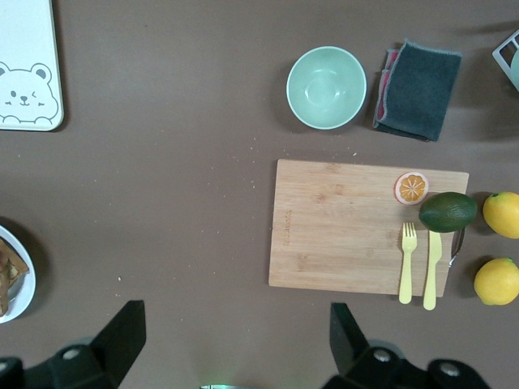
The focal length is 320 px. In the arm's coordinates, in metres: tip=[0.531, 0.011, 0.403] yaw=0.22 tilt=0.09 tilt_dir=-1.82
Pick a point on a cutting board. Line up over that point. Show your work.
Cutting board: at (339, 216)
Where the gripper would land: (262, 184)
Offset right in the picture ≈ 0.135 m
Offset up in the picture ≈ -0.057 m
Picture right, in the arm's axes = (cos(yaw), sin(yaw)) = (cos(0.22), sin(0.22)) = (0.976, 0.218)
Picture up, in the arm's axes = (-sin(yaw), cos(yaw)) = (-0.218, 0.976)
Move = offset right * picture right + offset up * picture up = 0.135 * (0.976, 0.218) + (-0.057) * (-0.218, 0.976) = (0.144, -0.026) m
Target = tip + move = (0.531, 0.011) + (0.144, -0.026) = (0.675, -0.015) m
Length of the move = sqrt(0.144^2 + (-0.026)^2) = 0.146 m
Lined up already (within 0.02 m)? 0.146 >= 0.02, so no
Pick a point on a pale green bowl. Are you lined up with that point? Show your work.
Pale green bowl: at (327, 79)
Where the gripper would land: (262, 184)
Offset right in the picture ≈ 0.107 m
Offset up in the picture ≈ 0.174 m
Picture right, in the arm's axes = (cos(yaw), sin(yaw)) = (cos(0.22), sin(0.22)) = (0.976, 0.218)
Picture up, in the arm's axes = (-sin(yaw), cos(yaw)) = (-0.218, 0.976)
Move = offset right * picture right + offset up * picture up = 0.107 * (0.976, 0.218) + 0.174 * (-0.218, 0.976) = (0.067, 0.193) m
Target = tip + move = (0.531, 0.011) + (0.067, 0.193) = (0.598, 0.204) m
Length of the move = sqrt(0.067^2 + 0.193^2) = 0.204 m
Lined up (within 0.02 m)? 0.204 >= 0.02, so no
